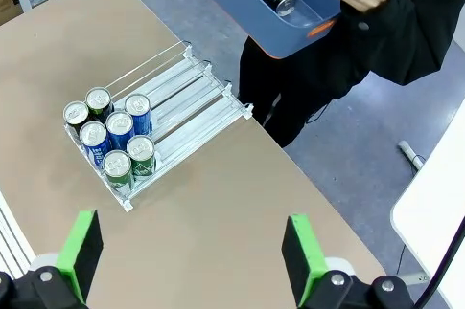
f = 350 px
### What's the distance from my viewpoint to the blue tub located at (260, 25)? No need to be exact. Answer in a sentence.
It's roughly 60 centimetres from the lens.

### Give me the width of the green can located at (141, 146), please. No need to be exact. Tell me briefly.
Close to 4 centimetres.

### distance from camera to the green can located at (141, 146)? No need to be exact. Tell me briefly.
Roughly 63 centimetres.

